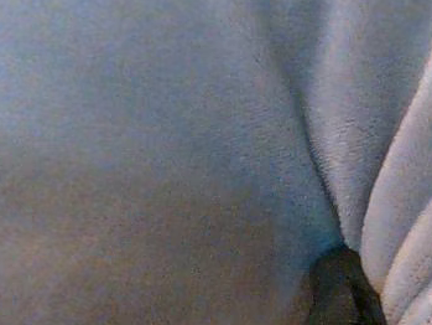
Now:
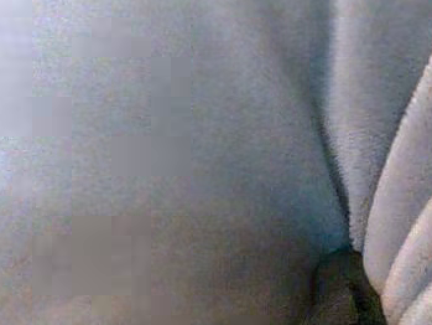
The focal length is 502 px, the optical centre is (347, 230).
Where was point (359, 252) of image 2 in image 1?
moved
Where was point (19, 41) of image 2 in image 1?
out of view
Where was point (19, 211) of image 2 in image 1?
out of view
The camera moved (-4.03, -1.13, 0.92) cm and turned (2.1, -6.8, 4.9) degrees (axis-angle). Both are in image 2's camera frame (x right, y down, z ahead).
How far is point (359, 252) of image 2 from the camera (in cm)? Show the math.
Same point in image 1: it moved, so can't triangulate
Estimated depth ≈ 9.2 cm
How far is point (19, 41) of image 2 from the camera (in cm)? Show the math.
Same point in image 1: out of view, so can't triangulate
Estimated depth ≈ 7.1 cm
